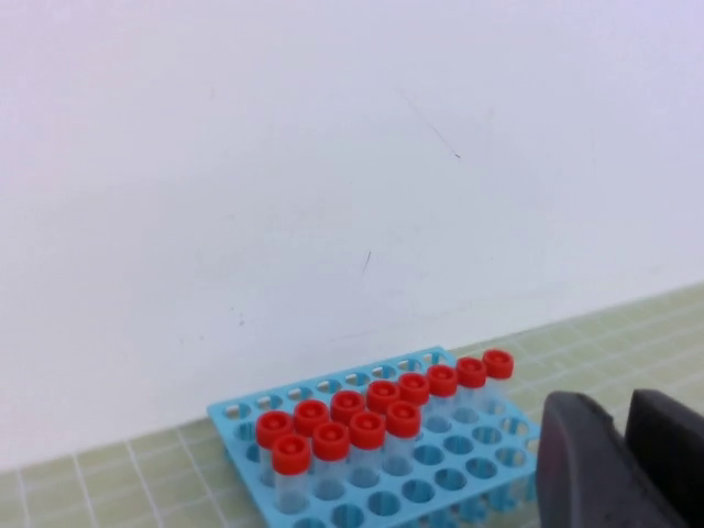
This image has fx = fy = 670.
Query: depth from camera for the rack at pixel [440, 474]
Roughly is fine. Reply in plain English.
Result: The range from the camera to the rack at pixel [440, 474] is 62 cm.
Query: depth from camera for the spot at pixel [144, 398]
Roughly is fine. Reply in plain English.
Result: The range from the camera to the spot at pixel [144, 398] is 68 cm.
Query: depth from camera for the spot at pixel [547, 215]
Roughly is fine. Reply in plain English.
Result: The range from the camera to the spot at pixel [547, 215] is 82 cm.
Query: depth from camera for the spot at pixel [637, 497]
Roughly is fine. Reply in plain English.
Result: The range from the camera to the spot at pixel [637, 497] is 8 cm.
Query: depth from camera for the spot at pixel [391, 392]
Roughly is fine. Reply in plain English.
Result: The range from the camera to the spot at pixel [391, 392] is 60 cm.
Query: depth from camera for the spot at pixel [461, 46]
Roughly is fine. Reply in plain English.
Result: The range from the camera to the spot at pixel [461, 46] is 68 cm.
